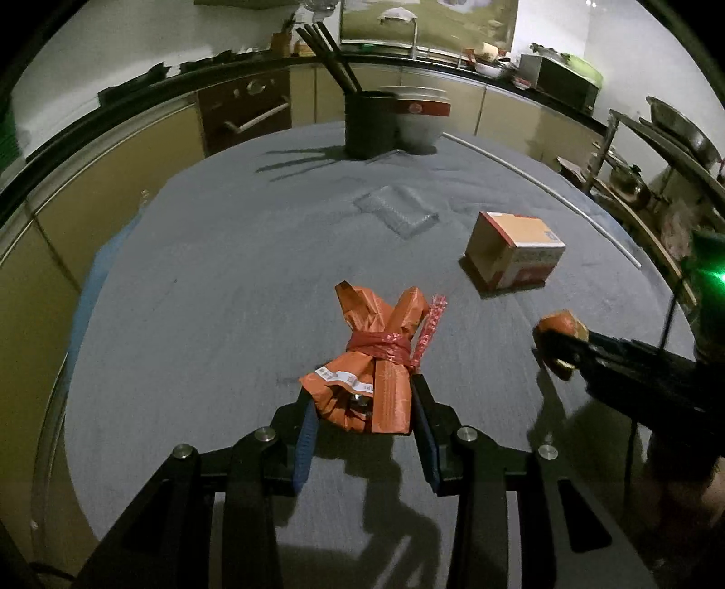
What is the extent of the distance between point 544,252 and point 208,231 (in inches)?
12.44

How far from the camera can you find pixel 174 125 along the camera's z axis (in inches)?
14.16

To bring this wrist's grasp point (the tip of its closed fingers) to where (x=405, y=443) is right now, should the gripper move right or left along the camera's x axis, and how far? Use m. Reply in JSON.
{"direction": "right", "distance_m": 0.025}

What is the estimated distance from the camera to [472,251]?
0.752 ft

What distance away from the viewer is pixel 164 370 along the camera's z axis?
0.152 m

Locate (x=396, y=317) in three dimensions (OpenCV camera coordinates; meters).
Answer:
(0.015, 0.003, 0.124)

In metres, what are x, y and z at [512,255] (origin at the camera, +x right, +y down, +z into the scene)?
(0.116, -0.043, 0.189)

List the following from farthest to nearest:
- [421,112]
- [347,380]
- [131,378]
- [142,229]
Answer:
1. [421,112]
2. [142,229]
3. [131,378]
4. [347,380]

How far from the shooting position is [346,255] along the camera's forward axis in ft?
0.753

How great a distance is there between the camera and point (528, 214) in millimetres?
311

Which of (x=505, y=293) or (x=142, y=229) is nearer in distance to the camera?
(x=505, y=293)

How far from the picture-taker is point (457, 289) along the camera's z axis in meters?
0.215

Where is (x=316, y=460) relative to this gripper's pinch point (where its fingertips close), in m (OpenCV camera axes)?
(-0.025, 0.046, 0.003)

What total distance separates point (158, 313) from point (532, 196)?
0.504 meters

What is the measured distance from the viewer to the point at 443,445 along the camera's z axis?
0.243ft

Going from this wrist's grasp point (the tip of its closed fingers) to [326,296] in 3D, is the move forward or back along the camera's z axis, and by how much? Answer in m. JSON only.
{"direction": "forward", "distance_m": 0.071}

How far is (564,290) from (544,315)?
2.23 inches

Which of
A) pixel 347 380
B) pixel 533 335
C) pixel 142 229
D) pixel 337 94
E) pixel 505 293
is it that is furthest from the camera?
pixel 337 94

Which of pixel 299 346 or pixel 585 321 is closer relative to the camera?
pixel 299 346

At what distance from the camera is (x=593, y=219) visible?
346mm

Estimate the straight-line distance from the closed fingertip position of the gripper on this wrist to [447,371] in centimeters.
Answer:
6.9

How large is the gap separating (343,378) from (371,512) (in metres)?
0.080

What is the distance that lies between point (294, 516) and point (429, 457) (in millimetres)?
91

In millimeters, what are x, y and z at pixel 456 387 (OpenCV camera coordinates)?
(60, 48, 164)

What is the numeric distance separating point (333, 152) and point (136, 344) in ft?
1.207

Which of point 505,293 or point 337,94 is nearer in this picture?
point 505,293

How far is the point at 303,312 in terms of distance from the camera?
0.628 feet
